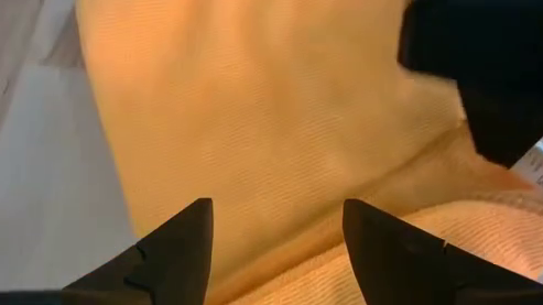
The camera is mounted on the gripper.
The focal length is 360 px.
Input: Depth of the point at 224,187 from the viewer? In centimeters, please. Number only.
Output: 19.0
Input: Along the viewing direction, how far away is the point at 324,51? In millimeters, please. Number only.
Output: 212
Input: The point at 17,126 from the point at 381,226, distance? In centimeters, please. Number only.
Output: 20.6
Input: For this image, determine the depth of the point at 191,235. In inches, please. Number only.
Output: 3.0
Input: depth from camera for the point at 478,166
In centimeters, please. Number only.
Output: 18.9
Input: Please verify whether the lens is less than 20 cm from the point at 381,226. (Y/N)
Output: Y
